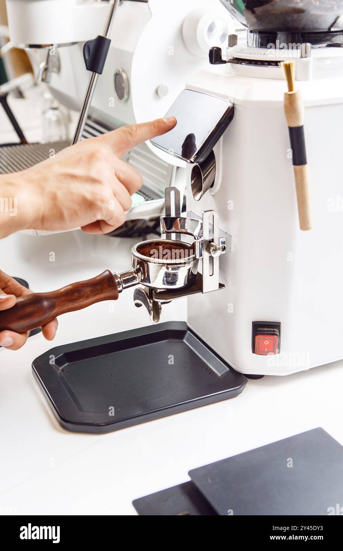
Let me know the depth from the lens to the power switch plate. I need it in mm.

888

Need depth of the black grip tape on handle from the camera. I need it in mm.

791

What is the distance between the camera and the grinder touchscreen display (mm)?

850

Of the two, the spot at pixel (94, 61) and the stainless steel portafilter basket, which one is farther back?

spot at pixel (94, 61)

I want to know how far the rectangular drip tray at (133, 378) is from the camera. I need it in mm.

922

